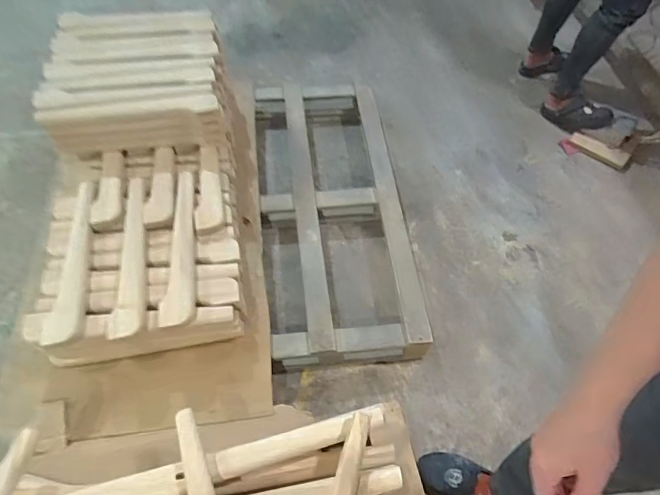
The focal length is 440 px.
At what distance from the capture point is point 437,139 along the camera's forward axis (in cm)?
157.8

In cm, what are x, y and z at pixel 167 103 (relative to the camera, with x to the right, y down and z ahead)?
(-36.9, -32.7, 100.9)

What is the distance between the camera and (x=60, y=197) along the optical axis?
1.08 metres

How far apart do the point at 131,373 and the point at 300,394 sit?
38.7 cm

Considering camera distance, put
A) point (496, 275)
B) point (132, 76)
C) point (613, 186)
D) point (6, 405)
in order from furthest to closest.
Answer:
point (613, 186) → point (496, 275) → point (132, 76) → point (6, 405)

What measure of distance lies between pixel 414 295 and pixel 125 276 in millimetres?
701

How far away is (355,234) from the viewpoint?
1349 millimetres

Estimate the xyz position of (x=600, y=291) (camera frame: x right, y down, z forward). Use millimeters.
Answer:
(751, 123, 1234)

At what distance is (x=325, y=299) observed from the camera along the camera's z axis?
1106mm

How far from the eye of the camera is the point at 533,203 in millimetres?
1433

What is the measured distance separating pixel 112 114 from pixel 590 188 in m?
1.43

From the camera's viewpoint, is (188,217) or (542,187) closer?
(188,217)

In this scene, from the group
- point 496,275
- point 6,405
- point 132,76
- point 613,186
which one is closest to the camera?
point 6,405

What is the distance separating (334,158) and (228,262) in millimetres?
639

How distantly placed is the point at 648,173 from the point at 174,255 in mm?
1489

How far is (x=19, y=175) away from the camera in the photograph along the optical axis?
4.421ft

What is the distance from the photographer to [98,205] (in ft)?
3.30

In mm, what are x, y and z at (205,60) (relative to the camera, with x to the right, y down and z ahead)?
(-308, -461, 1098)

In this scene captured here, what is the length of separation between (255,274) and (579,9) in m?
1.59

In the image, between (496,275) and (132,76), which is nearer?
(132,76)

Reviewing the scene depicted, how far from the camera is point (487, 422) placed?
3.500ft

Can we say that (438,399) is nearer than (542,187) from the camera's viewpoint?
Yes

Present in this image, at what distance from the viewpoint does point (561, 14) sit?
65.36 inches
